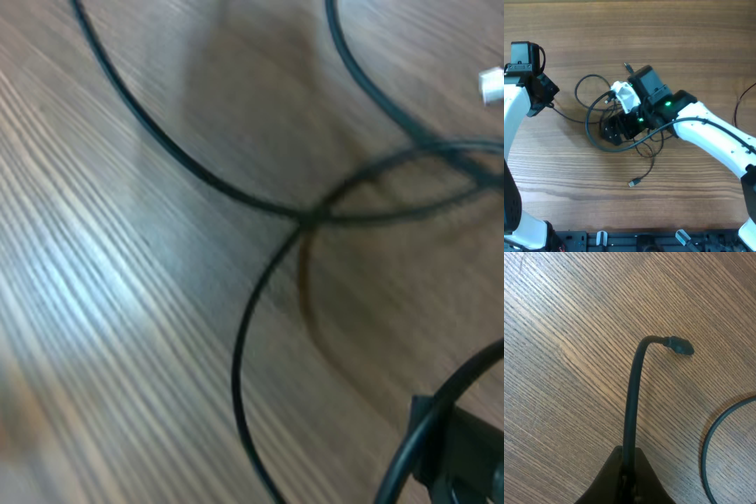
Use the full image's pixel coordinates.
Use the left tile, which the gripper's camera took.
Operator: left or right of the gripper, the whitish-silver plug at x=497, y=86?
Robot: right
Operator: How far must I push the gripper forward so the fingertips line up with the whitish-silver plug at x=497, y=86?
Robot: 9.5 cm
